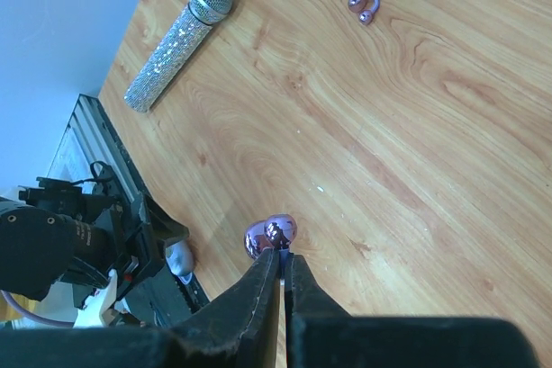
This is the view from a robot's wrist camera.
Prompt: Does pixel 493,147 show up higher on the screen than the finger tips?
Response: Yes.

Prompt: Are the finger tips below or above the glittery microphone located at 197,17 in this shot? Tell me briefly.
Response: The finger tips appear below the glittery microphone located at 197,17 in the shot.

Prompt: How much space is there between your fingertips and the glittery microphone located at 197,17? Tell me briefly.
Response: The fingertips are 44.0 centimetres from the glittery microphone located at 197,17.

